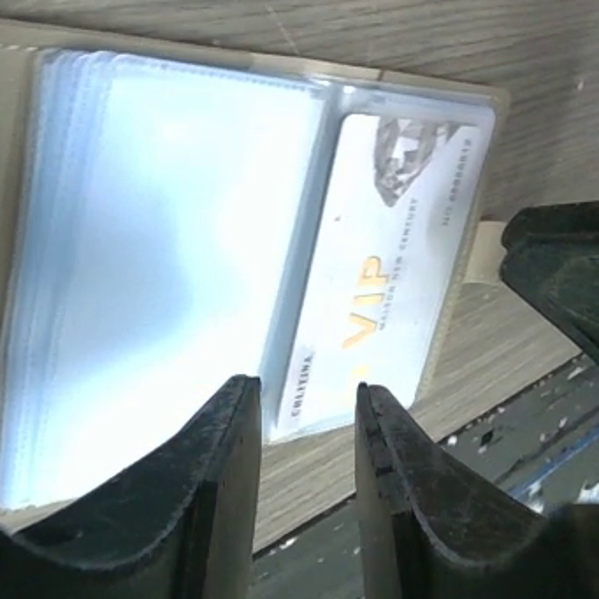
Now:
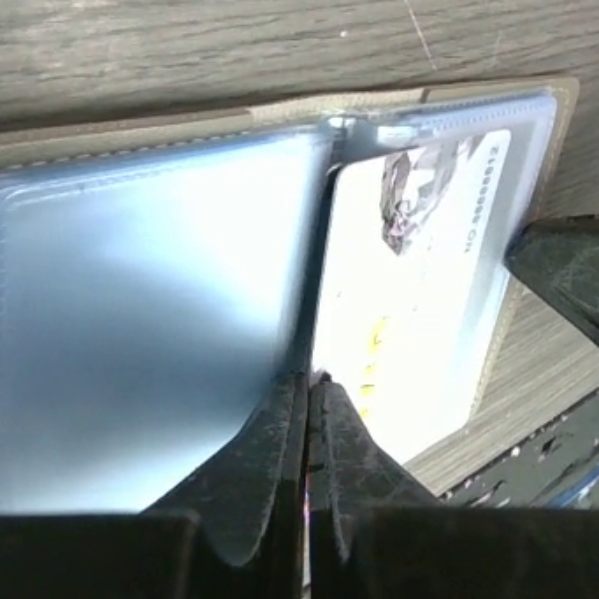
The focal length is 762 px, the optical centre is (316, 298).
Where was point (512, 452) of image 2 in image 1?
[448, 440]
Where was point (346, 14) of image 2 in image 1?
[218, 27]
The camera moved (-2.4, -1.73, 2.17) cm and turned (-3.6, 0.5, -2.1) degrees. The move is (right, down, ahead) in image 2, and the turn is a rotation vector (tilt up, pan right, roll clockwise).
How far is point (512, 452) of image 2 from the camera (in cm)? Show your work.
Match in image 1: (448, 440)
Lens distortion: small
With the camera's turn undone = (448, 440) rotated by (3.6, -0.5, 2.1) degrees = (436, 395)
Disparity in x = 436 - 512 = -76 px
Pixels from centre = 436 - 316 = 120 px
Depth = (focal length · move right - pixels from centre · move ahead) / disparity = (762 · (-2.4) - 120 · 2.17) / (-76) = (-1828.8 - 260.4) / (-76) = -2089.2 / (-76) = 27.5 cm
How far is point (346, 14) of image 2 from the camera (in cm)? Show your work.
Match in image 1: (218, 27)
Lens distortion: small
With the camera's turn undone = (218, 27) rotated by (3.6, -0.5, 2.1) degrees = (220, -32)
Disparity in x = 220 - 346 = -126 px
Pixels from centre = 220 - 316 = -96 px
Depth = (focal length · move right - pixels from centre · move ahead) / disparity = (762 · (-2.4) - (-96) · 2.17) / (-126) = (-1828.8 - (-208.32)) / (-126) = -1620.48 / (-126) = 12.9 cm
